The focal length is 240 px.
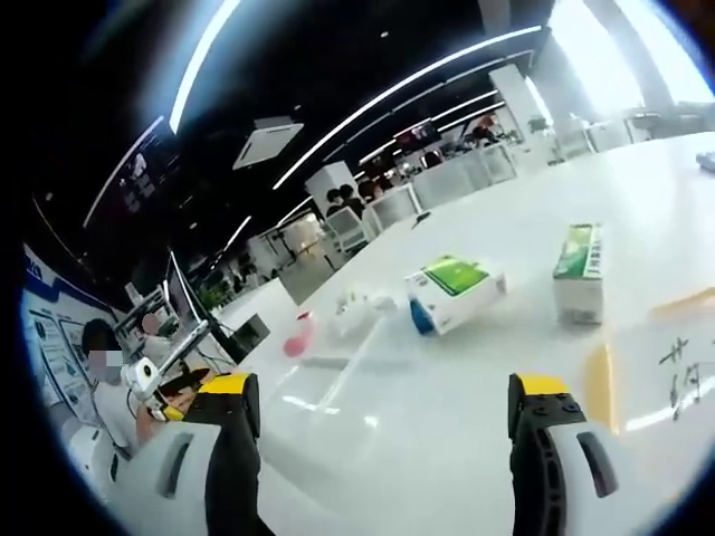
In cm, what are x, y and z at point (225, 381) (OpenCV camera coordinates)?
(-7.3, 5.1, 8.3)

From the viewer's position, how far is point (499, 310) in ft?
0.85

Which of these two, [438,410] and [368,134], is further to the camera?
[368,134]

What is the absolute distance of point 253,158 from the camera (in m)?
2.89

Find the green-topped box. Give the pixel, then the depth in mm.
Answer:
(454,293), 235 mm

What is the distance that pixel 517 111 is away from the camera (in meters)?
3.79

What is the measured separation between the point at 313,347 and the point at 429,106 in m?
5.58

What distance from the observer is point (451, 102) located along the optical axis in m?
4.18

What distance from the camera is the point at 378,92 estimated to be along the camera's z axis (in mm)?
3222

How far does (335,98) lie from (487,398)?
407.6cm

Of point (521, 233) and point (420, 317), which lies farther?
point (521, 233)

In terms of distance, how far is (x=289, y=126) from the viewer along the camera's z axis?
2.75 meters

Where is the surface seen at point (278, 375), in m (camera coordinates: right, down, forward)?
(-0.194, 0.193, 0.380)

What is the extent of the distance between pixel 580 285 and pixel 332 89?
381.2 cm

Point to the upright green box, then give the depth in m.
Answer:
(579, 273), 0.153 m

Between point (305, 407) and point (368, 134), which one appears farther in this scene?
point (368, 134)

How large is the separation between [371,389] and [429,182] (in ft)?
5.01

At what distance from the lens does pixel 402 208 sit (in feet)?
6.88

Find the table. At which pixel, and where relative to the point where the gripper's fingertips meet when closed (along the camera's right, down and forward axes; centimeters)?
(469,381), offset (7.0, 4.7, 6.7)

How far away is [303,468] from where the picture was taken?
6.69 inches
